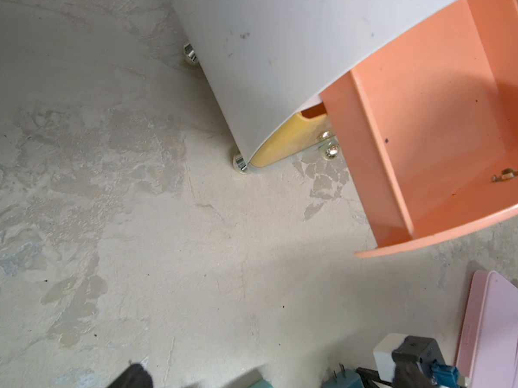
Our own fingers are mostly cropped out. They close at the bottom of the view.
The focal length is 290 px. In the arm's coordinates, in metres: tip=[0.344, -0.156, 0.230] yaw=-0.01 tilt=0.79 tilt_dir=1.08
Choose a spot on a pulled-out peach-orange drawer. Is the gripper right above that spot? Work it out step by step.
Pulled-out peach-orange drawer: pixel (442, 112)
Where the gripper would land: (182, 315)
Offset right in the image ≈ 0.147 m
Offset up in the image ≈ 0.141 m
Image right, in the arm's axes = (cos(yaw), sin(yaw)) = (cos(-0.01), sin(-0.01)) = (1.000, -0.010)
Image up, in the arm's axes = (-sin(yaw), cos(yaw)) = (0.010, 1.000)
Move = offset right · image right + offset up · image up = 0.147 · (1.000, -0.010) + 0.141 · (0.010, 1.000) = (0.148, 0.140) m
Goal = tip + move = (0.344, -0.156) + (0.148, 0.140) = (0.492, -0.016) m
Distance to move = √(0.148² + 0.140²) = 0.204 m
Lined up (within 0.02 m)? 0.204 ≥ 0.02, so no
